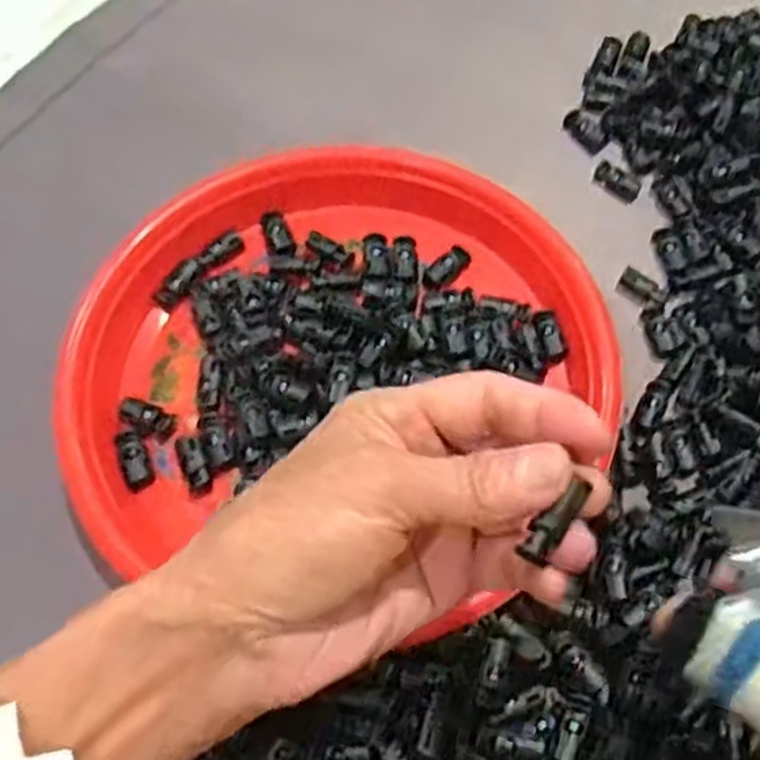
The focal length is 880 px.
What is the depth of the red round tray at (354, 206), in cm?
42.1
